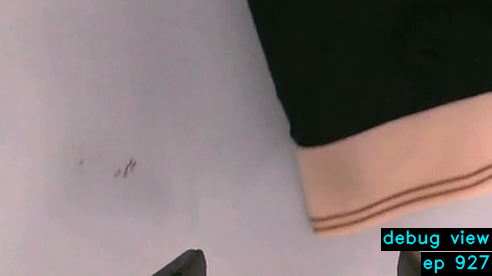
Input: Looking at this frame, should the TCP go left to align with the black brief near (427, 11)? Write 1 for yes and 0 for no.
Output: 0
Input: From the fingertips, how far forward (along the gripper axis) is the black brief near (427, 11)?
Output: Roughly 5.8 cm
